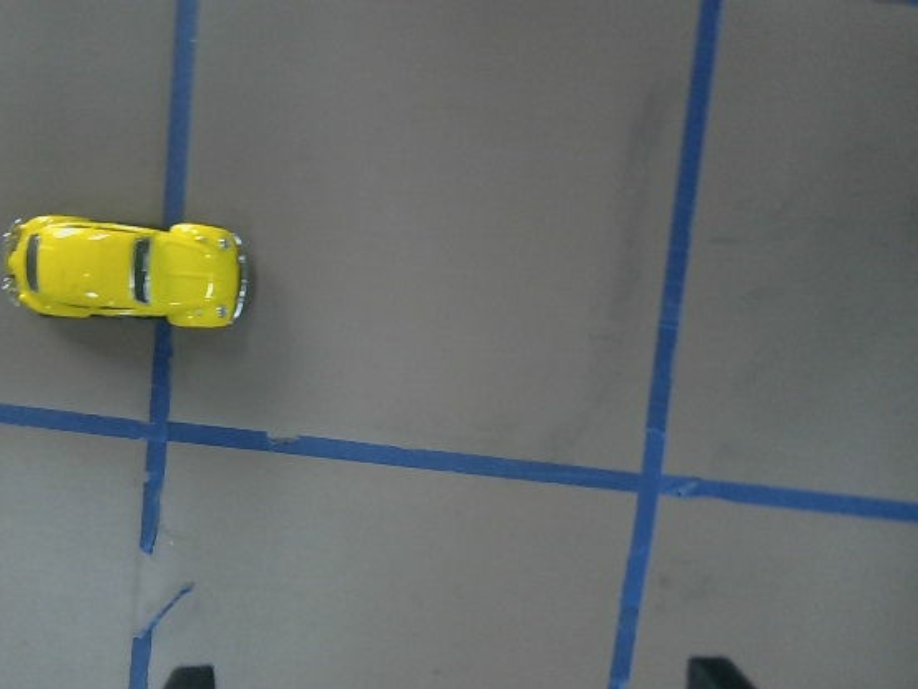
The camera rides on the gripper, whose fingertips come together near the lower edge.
Distance from the claw tips to the yellow beetle car at (x=77, y=267) is estimated at 0.265m.
